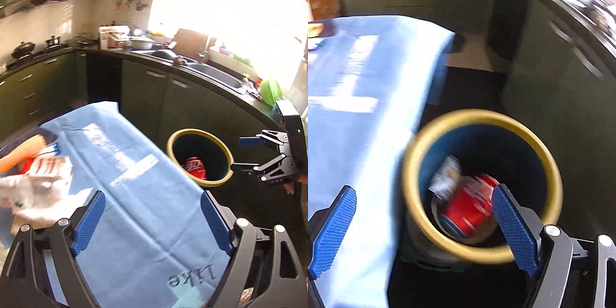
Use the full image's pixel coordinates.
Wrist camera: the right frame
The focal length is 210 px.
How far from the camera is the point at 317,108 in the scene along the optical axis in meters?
0.244

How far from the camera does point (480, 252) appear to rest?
0.770ft

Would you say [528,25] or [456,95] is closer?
[528,25]

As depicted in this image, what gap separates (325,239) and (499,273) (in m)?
0.893

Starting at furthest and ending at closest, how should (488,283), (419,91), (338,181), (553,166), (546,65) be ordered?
(488,283), (546,65), (419,91), (553,166), (338,181)

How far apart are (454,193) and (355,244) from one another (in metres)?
0.219

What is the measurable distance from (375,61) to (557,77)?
58.5 centimetres

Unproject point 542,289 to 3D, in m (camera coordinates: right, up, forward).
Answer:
(0.028, -0.043, 0.052)

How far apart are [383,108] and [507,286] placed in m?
0.866

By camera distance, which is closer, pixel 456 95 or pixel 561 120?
pixel 561 120

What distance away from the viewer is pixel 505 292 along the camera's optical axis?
740 mm

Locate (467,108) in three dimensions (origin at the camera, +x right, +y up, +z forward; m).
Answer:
(0.039, 0.270, 1.226)

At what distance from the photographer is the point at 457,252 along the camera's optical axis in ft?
0.754

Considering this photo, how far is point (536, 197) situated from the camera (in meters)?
0.321

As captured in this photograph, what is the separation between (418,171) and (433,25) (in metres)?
0.357

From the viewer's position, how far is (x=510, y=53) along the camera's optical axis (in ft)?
3.435

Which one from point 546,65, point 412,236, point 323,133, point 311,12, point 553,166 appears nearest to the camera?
point 323,133

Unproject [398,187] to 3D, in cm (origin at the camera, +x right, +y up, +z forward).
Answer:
(-8.6, -4.8, 27.6)

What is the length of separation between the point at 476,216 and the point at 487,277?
611 millimetres

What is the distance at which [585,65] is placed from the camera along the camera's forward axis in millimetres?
458

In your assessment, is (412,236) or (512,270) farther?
(512,270)

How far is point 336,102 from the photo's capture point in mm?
255

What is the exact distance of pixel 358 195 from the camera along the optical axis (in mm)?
200
